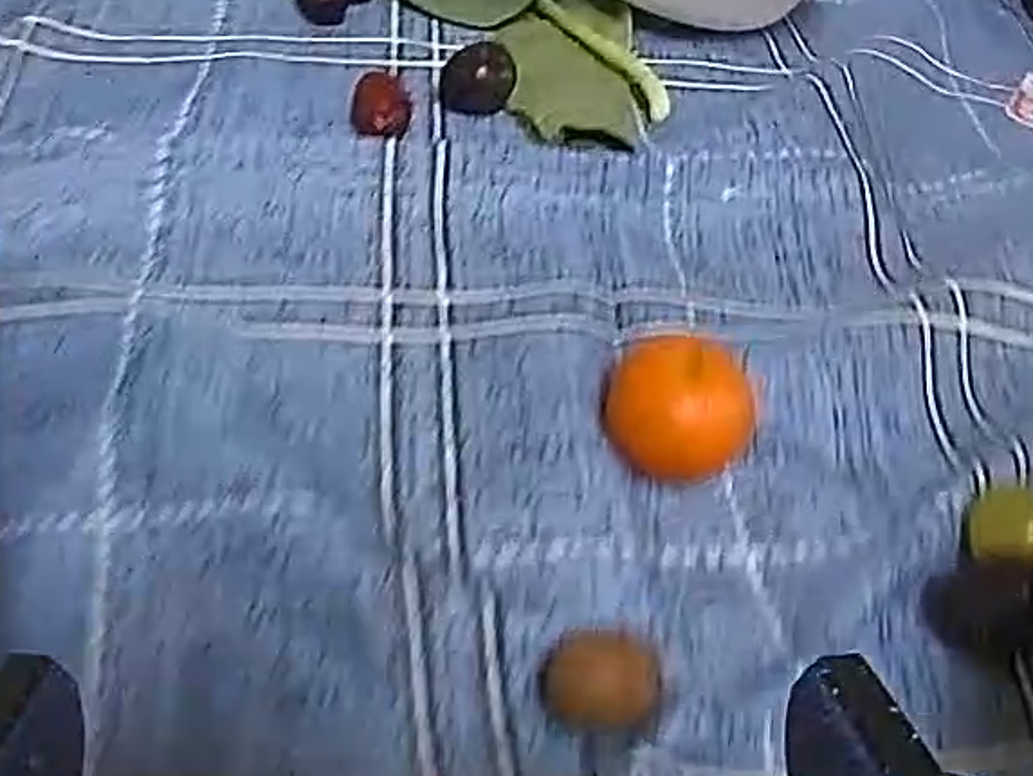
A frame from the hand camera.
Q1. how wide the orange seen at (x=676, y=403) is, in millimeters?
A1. 37mm

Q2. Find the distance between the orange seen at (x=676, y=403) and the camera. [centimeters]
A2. 25.3cm

